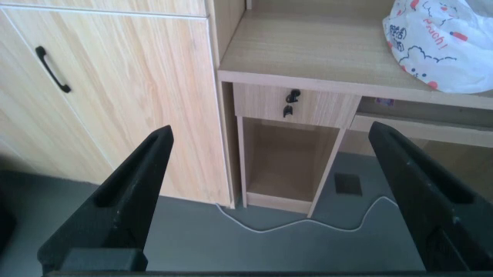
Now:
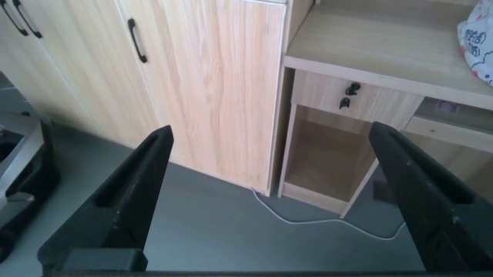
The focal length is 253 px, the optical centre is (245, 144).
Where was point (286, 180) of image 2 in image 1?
[248, 190]
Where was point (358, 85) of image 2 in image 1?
[298, 92]
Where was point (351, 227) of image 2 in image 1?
[319, 224]
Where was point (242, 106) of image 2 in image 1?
[186, 125]
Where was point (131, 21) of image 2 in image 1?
[40, 49]
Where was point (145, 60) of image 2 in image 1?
[68, 89]
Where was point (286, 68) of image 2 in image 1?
[223, 82]
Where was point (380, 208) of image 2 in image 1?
[343, 201]
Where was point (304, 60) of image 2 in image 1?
[239, 73]
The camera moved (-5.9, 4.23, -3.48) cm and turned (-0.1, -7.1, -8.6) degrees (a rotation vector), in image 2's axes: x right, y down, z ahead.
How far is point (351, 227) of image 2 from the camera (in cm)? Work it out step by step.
Same point in image 1: (319, 224)
Lens distortion: small
Corrected for the turn = (319, 224) rotated by (0.1, 7.1, 8.6) degrees = (341, 240)
Shift in y = 240 - 227 = 13 px
Pixels from centre = 240 - 144 = 96 px
Depth = (focal length · move down - pixels from centre · move ahead) / shift = (253 · 4.23 - 96 · (-3.48)) / 13 = (1070.19 - (-334.08)) / 13 = 1404.27 / 13 = 108.0 cm
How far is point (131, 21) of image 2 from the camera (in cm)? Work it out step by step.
Same point in image 1: (40, 49)
Lens distortion: small
Corrected for the turn = (40, 49) rotated by (0.1, 7.1, 8.6) degrees = (102, 31)
Shift in x = 102 - 131 = -29 px
Pixels from centre = 102 - 245 = -143 px
Depth = (focal length · move right - pixels from centre · move ahead) / shift = (253 · (-5.9) - (-143) · (-3.48)) / (-29) = (-1492.7 - 497.64) / (-29) = -1990.34 / (-29) = 68.6 cm
